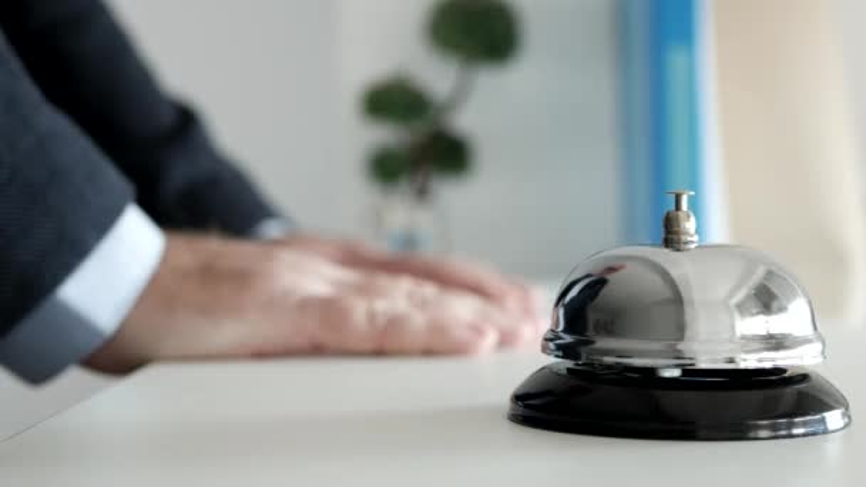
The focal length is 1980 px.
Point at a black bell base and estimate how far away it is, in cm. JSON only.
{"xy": [680, 402], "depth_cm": 49.4}
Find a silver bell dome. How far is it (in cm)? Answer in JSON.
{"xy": [682, 308], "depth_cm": 50.6}
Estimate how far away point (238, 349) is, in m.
0.722
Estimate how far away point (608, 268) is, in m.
0.529
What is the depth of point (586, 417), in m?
0.502
